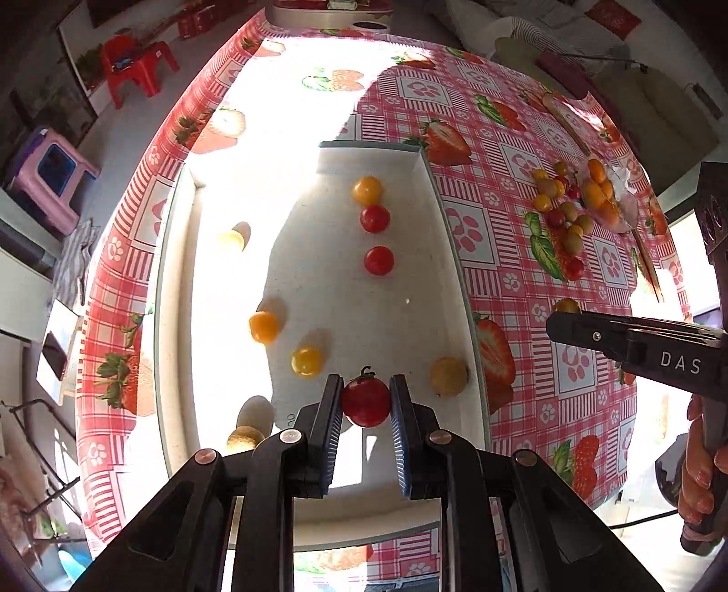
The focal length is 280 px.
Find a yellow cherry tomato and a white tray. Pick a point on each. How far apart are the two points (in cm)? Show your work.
Yellow cherry tomato: at (307, 360), depth ≈ 16.9 cm
White tray: at (301, 266), depth ≈ 20.2 cm
Offset in the image plane ≈ 6.5 cm
Depth offset = 20.2 - 16.9 = 3.3 cm
Distance = sqrt(offset in the image plane^2 + depth offset^2) = sqrt(6.5^2 + 3.3^2) = 7.3 cm
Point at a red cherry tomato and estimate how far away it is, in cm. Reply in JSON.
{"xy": [365, 397], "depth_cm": 11.2}
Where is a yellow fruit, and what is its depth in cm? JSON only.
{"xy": [542, 202], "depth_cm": 25.3}
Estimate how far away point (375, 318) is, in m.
0.20
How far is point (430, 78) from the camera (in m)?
0.32
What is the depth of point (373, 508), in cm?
16.4
